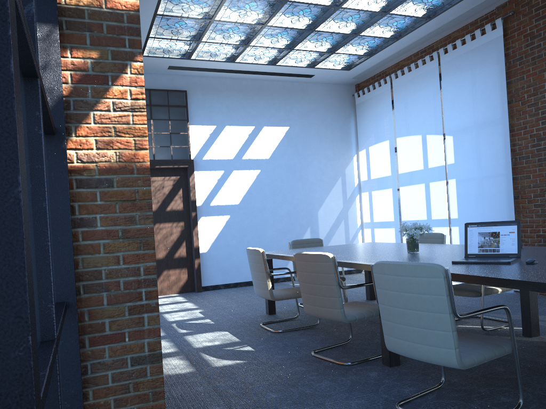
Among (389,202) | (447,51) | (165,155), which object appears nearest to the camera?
(447,51)

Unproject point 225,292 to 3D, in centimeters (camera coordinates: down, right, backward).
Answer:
(123, -85, -846)

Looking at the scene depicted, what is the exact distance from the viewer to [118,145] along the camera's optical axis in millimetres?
2430

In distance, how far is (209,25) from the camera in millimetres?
6619

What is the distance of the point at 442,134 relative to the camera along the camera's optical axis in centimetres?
763

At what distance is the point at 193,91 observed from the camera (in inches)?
345

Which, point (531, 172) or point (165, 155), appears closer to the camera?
point (531, 172)

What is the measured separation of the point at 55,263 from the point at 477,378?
284 cm

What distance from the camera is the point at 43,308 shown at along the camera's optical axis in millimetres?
1425

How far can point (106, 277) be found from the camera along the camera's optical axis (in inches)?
94.2

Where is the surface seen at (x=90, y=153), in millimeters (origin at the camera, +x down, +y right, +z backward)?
(-351, -919, -2378)

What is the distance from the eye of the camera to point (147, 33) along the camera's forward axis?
22.1 ft

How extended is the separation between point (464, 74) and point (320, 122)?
322 cm

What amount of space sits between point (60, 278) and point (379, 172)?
7.82 m

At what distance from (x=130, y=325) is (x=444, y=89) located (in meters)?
6.71

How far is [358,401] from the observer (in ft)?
9.98

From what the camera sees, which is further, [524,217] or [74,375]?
[524,217]

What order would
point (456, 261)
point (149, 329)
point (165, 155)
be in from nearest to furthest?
point (149, 329) → point (456, 261) → point (165, 155)

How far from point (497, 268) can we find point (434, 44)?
5992 millimetres

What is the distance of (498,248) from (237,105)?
21.5 feet

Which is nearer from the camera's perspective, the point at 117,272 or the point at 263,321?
the point at 117,272

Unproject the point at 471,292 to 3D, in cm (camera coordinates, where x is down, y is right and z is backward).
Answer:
(67, 192, -457)

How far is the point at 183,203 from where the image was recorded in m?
8.69
